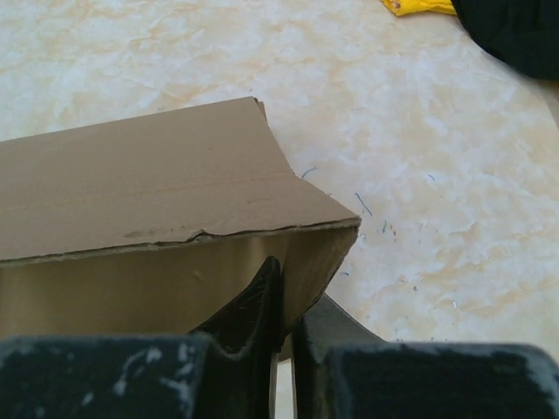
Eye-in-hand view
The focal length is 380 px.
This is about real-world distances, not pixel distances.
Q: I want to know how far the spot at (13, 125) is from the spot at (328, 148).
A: 29.4 cm
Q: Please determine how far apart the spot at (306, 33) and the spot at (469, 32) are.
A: 17.2 cm
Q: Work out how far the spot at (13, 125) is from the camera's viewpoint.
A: 36.0 cm
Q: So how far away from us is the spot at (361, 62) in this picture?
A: 38.0 cm
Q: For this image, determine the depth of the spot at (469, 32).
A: 38.8 cm
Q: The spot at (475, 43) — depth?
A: 38.7 cm
